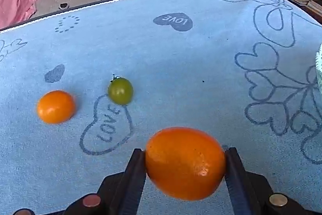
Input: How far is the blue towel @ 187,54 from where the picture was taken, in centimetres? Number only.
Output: 33.7
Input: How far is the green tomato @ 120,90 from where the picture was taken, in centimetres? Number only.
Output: 25.4
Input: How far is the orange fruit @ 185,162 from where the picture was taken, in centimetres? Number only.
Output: 10.6
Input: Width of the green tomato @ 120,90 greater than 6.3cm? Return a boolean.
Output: false
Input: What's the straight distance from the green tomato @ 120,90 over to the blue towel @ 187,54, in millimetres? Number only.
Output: 122
